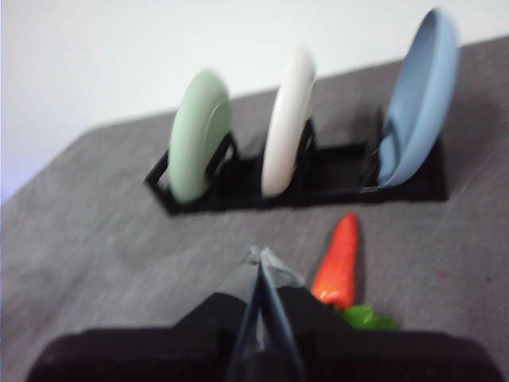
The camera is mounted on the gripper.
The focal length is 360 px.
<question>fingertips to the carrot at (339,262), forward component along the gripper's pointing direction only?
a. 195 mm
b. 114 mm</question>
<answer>a.</answer>
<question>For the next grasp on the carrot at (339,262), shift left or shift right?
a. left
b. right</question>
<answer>b.</answer>
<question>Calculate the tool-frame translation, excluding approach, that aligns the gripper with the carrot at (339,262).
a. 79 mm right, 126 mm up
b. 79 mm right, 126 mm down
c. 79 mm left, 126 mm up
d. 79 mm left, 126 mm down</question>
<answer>b.</answer>
